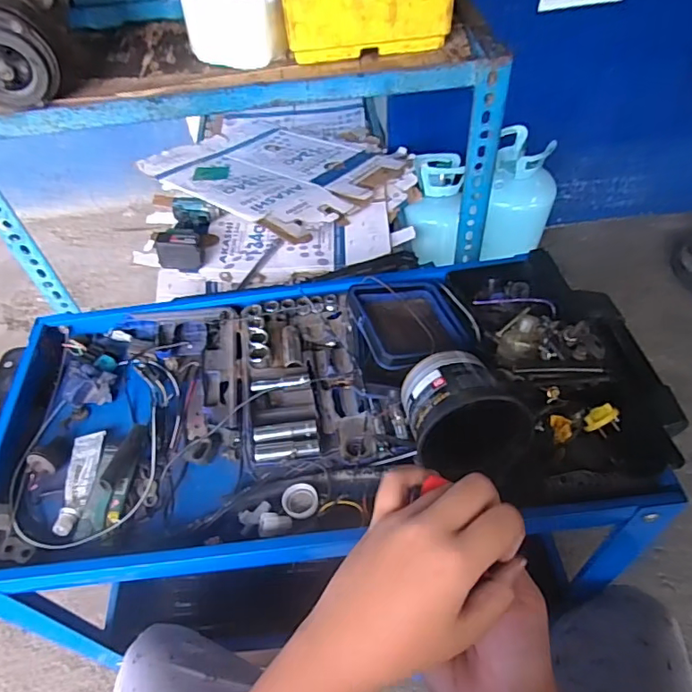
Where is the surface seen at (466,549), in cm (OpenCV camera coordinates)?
(6.3, 10.8, 25.9)

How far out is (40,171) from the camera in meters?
2.087

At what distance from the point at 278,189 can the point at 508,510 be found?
127.4 cm

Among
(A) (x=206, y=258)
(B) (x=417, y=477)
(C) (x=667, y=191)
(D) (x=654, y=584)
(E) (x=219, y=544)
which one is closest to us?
(B) (x=417, y=477)

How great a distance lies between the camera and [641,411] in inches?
18.27

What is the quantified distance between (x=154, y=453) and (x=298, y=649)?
314 millimetres

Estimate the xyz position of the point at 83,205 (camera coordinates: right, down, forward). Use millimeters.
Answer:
(-1085, -560, 2157)

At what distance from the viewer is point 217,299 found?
25.75 inches

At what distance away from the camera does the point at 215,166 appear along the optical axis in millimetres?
1531

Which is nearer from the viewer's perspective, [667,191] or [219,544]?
[219,544]

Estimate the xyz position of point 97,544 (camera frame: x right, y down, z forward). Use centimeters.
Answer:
(-23.9, 19.1, 45.8)

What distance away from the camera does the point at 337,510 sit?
46.4 centimetres

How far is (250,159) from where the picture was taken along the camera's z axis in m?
1.575

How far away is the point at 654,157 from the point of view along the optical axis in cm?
165.5

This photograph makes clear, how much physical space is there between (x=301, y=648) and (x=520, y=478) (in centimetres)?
27.4

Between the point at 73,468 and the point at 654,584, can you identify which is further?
the point at 654,584

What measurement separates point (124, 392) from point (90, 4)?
1.557 feet

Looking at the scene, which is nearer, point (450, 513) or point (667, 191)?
point (450, 513)

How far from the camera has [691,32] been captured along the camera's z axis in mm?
1402

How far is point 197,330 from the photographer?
64.0 centimetres

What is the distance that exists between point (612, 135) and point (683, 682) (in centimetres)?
152.9

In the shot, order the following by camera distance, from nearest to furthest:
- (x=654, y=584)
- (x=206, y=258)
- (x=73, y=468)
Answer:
(x=73, y=468), (x=654, y=584), (x=206, y=258)

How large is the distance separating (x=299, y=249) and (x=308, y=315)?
0.763 m
